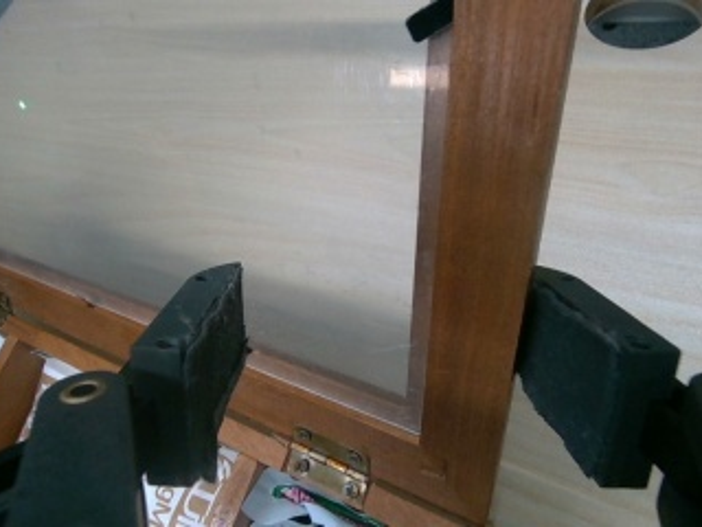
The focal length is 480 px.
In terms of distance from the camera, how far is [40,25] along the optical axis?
1.360 ft

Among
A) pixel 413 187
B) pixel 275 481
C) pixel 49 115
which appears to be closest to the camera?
pixel 275 481

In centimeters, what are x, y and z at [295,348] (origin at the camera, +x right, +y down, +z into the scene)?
(-2.4, 3.7, 20.7)

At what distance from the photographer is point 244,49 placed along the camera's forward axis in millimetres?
304

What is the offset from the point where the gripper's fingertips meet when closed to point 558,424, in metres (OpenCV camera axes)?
(0.030, 0.021, -0.031)

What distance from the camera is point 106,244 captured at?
27.2 centimetres

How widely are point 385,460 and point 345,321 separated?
8.1 cm

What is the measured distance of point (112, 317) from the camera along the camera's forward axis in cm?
18.1

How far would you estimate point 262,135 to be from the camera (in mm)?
267

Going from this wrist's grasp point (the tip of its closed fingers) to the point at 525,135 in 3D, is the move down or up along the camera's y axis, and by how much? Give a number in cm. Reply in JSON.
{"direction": "up", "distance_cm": 2.6}

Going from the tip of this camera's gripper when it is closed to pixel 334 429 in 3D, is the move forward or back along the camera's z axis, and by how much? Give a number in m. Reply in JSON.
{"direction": "forward", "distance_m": 0.025}

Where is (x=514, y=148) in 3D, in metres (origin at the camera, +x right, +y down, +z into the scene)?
(0.025, -0.018, 0.074)

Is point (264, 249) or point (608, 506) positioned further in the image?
point (264, 249)

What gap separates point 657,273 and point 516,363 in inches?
4.50

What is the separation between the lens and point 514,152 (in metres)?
0.074

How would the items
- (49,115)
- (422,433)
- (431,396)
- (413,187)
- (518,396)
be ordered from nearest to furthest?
(431,396) → (422,433) → (518,396) → (413,187) → (49,115)

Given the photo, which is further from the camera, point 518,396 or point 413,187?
point 413,187

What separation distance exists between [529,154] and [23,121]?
1.353 feet

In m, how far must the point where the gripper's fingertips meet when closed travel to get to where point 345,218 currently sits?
0.117

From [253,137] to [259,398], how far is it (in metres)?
0.168

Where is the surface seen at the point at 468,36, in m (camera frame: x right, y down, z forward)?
(0.018, -0.034, 0.072)

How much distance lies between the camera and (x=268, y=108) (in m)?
0.274

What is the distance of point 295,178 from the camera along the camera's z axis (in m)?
0.246

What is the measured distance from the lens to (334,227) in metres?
0.226

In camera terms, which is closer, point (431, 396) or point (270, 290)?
point (431, 396)

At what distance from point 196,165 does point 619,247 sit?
0.218 meters

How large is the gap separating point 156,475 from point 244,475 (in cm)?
7.1
